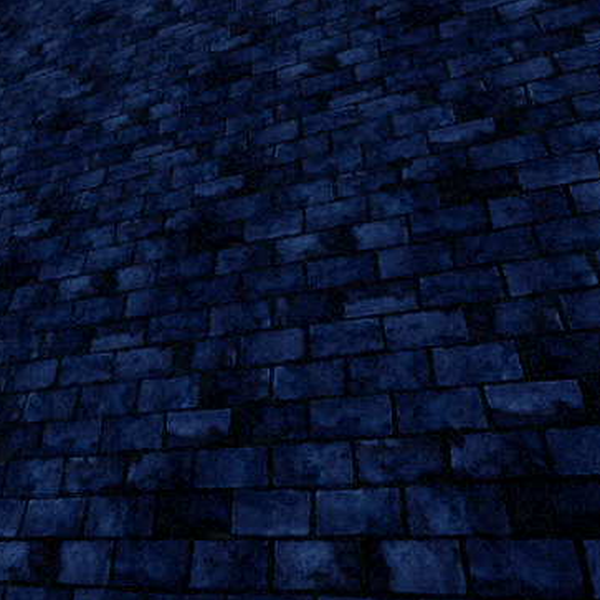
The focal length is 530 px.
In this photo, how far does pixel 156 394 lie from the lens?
9.17 feet

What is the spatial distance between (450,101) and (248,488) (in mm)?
2386

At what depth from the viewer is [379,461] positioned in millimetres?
2348

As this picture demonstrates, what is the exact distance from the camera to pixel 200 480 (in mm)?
2528

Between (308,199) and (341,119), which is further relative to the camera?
(341,119)

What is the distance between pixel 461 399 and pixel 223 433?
3.58 feet

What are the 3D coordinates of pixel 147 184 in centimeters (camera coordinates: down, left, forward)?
(-82, 107, 355)

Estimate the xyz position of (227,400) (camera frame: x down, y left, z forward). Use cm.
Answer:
(48, 37, 266)

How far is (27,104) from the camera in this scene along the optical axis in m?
4.54

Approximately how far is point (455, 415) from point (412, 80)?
2.08 metres

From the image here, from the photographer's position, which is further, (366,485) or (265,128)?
(265,128)

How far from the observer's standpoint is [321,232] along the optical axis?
2949 mm

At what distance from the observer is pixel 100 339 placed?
10.0ft

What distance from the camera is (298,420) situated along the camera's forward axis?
2.52 m

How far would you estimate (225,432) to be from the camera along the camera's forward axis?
260cm

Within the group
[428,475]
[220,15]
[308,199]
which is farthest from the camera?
[220,15]

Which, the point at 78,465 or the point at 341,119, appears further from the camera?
the point at 341,119

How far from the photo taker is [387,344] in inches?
101

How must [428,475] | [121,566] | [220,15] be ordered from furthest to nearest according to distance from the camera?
[220,15] → [121,566] → [428,475]

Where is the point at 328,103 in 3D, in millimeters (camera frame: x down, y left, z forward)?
(-1309, -178, 3392)

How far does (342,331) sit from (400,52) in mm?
2003

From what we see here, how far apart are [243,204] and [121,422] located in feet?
4.67

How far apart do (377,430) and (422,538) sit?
1.39ft
